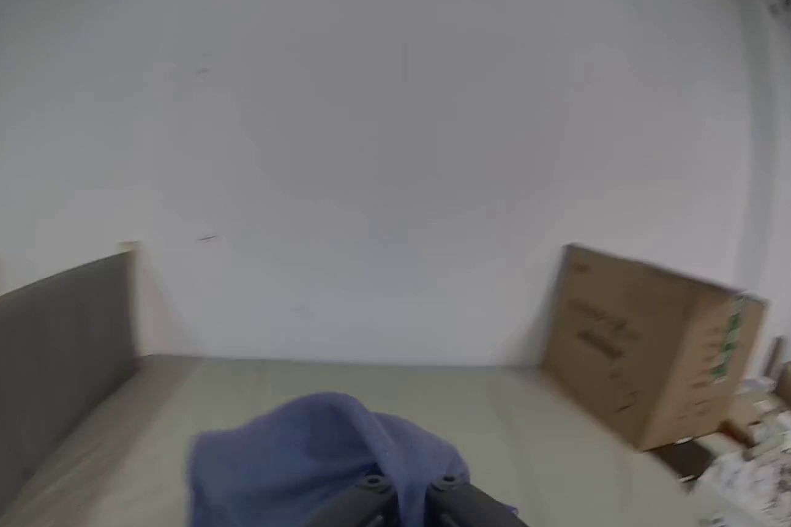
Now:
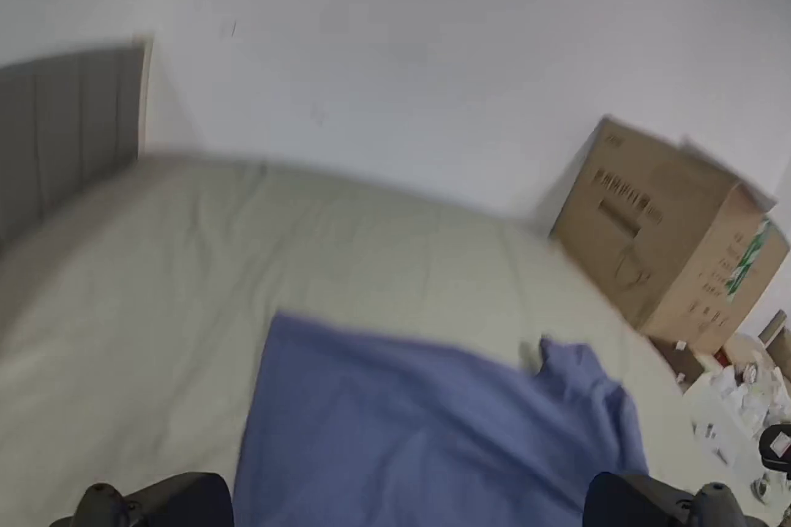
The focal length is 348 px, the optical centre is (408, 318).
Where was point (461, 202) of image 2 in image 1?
[450, 362]
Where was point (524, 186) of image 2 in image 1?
[506, 332]
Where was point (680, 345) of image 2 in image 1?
[682, 442]
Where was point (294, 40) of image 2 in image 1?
[269, 239]
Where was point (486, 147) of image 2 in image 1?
[464, 307]
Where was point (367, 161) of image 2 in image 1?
[356, 344]
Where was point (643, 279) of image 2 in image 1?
[634, 400]
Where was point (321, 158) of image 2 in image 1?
[313, 348]
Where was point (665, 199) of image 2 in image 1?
[638, 319]
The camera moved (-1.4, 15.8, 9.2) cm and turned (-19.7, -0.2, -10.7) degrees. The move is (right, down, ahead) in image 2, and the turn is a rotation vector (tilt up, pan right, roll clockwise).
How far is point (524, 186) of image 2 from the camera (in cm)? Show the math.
Same point in image 1: (506, 332)
Lens distortion: too large to triangulate
Estimated depth ≈ 113.8 cm
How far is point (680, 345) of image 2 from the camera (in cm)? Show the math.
Same point in image 1: (682, 442)
Lens distortion: too large to triangulate
Estimated depth ≈ 84.9 cm
